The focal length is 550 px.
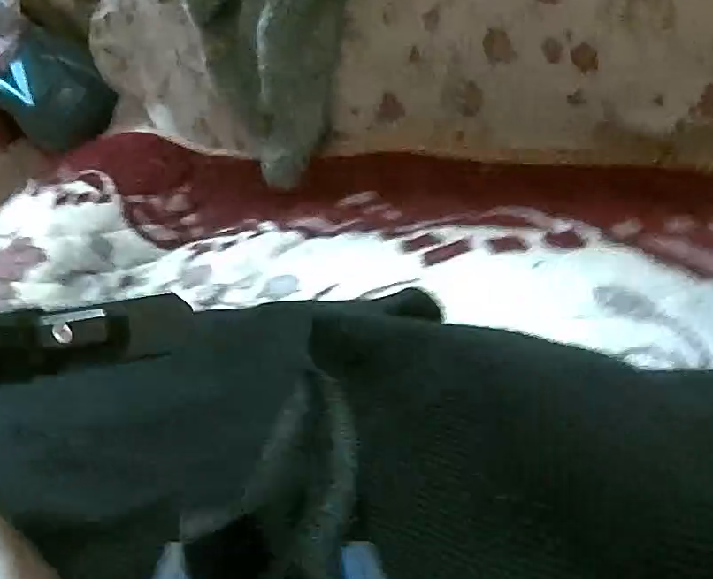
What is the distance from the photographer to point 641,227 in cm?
25.6

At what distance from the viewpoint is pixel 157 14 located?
684 mm

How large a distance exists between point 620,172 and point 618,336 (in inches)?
6.87

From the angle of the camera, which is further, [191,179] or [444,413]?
[191,179]

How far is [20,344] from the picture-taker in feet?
0.41

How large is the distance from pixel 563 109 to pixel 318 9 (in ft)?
0.76

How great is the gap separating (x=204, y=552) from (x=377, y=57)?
432 mm

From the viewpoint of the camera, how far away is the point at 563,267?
244 millimetres

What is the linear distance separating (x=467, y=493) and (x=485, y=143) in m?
0.34

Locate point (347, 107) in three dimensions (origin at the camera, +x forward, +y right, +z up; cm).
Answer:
(48.0, -0.3, 16.7)

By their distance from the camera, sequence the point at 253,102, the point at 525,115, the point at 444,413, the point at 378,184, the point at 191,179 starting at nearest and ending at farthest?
the point at 444,413 < the point at 525,115 < the point at 378,184 < the point at 253,102 < the point at 191,179

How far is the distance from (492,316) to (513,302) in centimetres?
1.2

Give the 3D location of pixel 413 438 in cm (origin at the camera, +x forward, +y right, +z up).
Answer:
(12.5, 1.4, -3.5)

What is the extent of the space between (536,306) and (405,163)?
24.2cm

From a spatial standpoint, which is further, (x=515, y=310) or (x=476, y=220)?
(x=476, y=220)

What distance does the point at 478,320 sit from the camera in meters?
0.23

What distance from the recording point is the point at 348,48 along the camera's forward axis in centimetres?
46.3

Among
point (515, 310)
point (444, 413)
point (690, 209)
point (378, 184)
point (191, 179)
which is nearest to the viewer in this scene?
point (444, 413)

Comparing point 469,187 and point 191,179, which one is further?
point 191,179

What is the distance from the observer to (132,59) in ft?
2.48

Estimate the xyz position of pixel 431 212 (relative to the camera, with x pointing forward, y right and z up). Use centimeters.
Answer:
(35.9, 5.0, 5.2)

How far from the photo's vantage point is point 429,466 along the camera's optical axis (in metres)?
0.12

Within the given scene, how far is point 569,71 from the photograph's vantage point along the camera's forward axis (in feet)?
1.10
